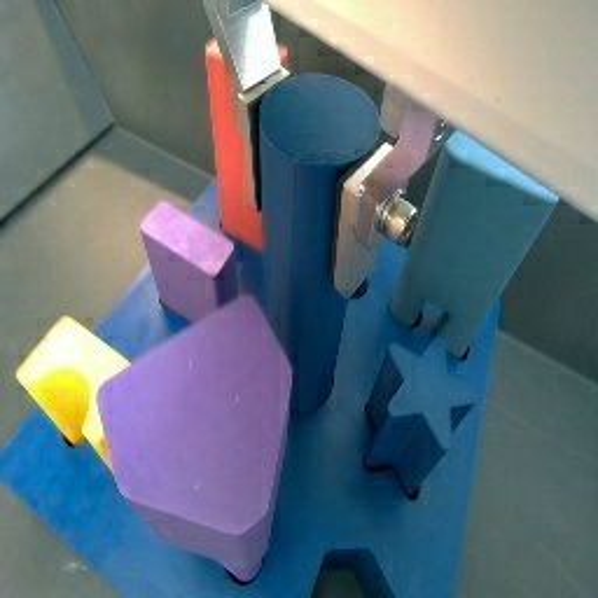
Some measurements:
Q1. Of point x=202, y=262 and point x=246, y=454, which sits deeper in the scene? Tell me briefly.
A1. It's point x=202, y=262.

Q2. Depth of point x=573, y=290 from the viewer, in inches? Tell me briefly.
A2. I'd estimate 10.7 inches.

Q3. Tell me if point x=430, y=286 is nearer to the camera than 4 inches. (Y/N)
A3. N

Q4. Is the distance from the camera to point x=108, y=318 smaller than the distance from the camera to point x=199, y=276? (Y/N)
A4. N

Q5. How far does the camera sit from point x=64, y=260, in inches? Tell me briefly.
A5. 12.4 inches, roughly.

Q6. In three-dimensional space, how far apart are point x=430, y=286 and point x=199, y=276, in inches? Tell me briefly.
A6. The distance is about 5.3 inches.

